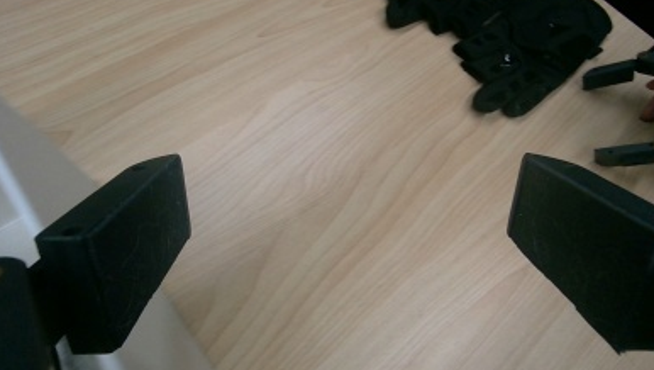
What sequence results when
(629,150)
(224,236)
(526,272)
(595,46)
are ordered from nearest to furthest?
(224,236) < (526,272) < (629,150) < (595,46)

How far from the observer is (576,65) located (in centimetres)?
37.1

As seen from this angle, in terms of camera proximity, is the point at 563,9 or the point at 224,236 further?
the point at 563,9

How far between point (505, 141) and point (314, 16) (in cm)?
21.6

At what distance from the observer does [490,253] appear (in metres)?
0.29

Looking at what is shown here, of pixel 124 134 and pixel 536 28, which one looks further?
pixel 536 28

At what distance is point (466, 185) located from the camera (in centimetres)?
30.7

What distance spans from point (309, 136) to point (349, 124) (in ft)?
0.12

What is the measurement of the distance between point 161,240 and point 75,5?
34.3 centimetres

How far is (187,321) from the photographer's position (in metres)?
0.24

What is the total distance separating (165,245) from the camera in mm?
85

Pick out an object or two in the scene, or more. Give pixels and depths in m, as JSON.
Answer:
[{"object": "black gloves", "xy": [510, 33], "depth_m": 0.366}]

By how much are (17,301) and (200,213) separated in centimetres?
21.7

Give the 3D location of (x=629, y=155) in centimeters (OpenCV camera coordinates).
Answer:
(25.5, -2.5, 30.8)

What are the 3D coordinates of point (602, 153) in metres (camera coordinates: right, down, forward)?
(0.241, -0.027, 0.320)

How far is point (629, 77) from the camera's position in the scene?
34.3 cm

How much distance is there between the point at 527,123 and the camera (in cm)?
34.4

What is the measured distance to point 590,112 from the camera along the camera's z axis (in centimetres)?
36.2
